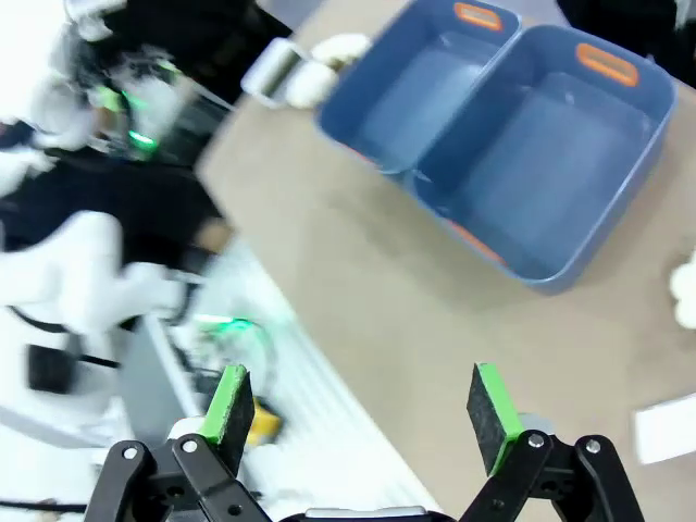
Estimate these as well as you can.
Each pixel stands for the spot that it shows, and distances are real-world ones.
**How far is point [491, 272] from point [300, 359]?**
444mm

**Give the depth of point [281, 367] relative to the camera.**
774mm

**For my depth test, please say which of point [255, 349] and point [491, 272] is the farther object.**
Point [255, 349]

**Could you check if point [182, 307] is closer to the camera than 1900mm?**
Yes

